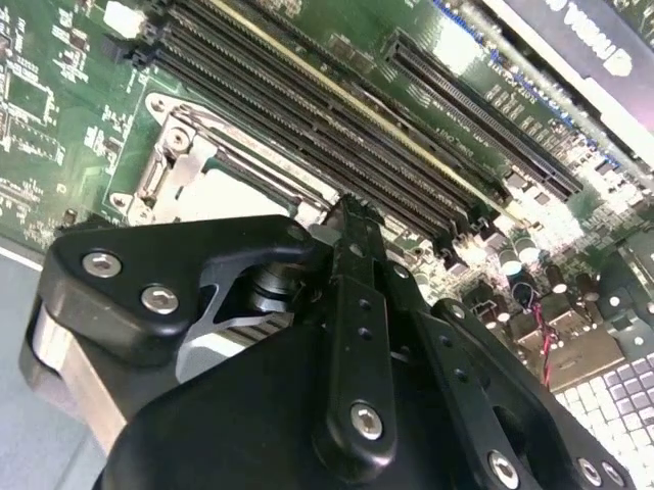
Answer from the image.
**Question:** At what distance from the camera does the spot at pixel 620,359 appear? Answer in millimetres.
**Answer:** 168 mm

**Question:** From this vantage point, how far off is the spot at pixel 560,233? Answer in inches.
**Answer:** 6.8 in

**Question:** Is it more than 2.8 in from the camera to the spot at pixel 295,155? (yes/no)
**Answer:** yes

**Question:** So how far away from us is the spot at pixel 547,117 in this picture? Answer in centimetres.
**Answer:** 14.3 cm

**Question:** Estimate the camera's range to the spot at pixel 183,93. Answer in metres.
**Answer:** 0.150 m

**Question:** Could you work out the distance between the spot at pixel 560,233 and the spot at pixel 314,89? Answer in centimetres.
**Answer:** 12.0 cm

